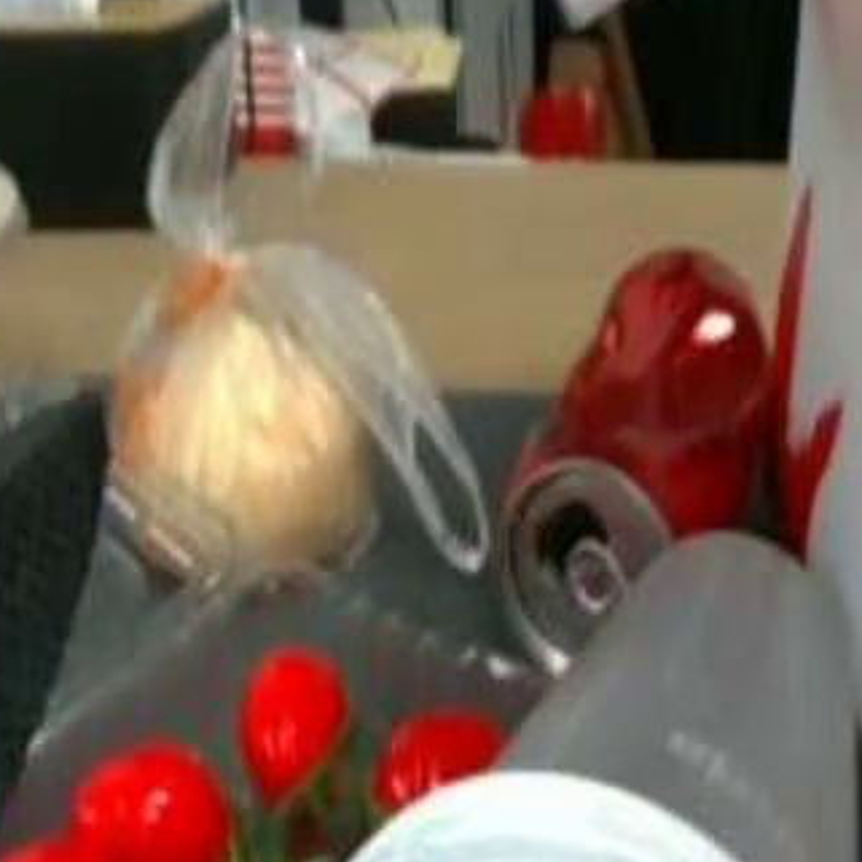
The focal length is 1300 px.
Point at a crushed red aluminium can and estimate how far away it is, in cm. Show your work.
Location: (651, 449)
Edge pixels: (548, 416), (740, 523)
Size in pixels = √((740 - 548)² + (523 - 416)²) = 220 px
True size ≈ 6.2 cm
Distance = focal length · true size / size in pixels = 1300 · 6.2 / 220 = 36.6 cm
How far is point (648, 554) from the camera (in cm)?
34.3
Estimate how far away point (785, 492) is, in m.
0.353
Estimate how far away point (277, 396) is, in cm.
39.9
